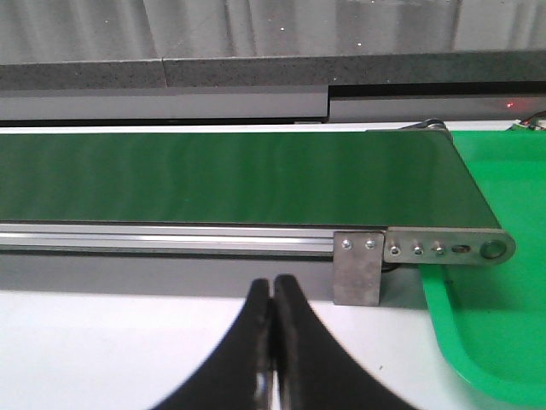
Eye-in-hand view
Measured across, the metal bracket @ <357, 249> comes to 3cm.
Measured from the camera, the green tray @ <488, 311> is 30cm away.
Between the green tray @ <488, 311> and the metal bracket @ <357, 249>, the distance is 11cm.
From where the picture was taken, the metal bracket @ <357, 249> is about 29cm away.
